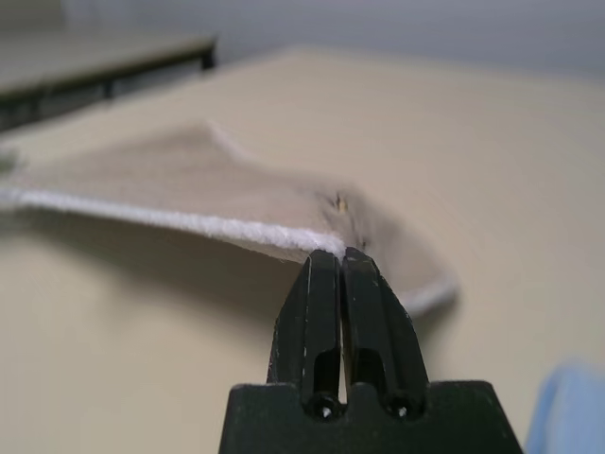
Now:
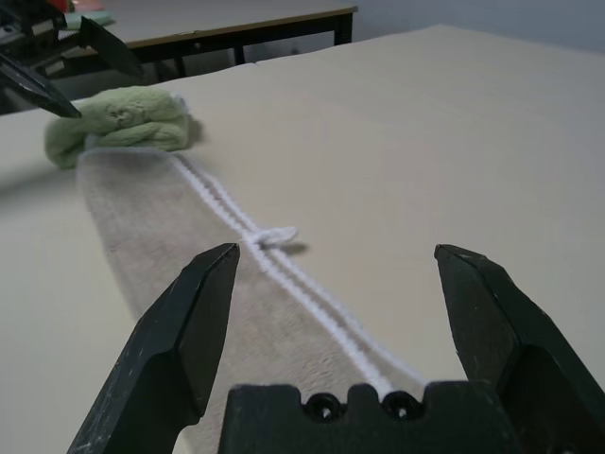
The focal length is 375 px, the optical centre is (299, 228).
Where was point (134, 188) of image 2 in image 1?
out of view
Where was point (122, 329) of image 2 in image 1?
out of view
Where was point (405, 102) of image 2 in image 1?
[264, 125]
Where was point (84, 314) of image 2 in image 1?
out of view
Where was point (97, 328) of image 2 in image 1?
out of view
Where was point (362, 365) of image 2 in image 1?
hidden
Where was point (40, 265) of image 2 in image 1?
out of view
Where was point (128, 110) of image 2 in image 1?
out of view
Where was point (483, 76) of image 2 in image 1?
[334, 89]
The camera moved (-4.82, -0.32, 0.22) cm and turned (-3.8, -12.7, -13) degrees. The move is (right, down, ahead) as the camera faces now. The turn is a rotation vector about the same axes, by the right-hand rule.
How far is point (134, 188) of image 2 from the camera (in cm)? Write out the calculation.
Same point in image 1: out of view, so can't triangulate
Depth by eye ≈ 39.8 cm
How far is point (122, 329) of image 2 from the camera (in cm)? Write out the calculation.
Same point in image 1: out of view, so can't triangulate
Depth by eye ≈ 25.8 cm
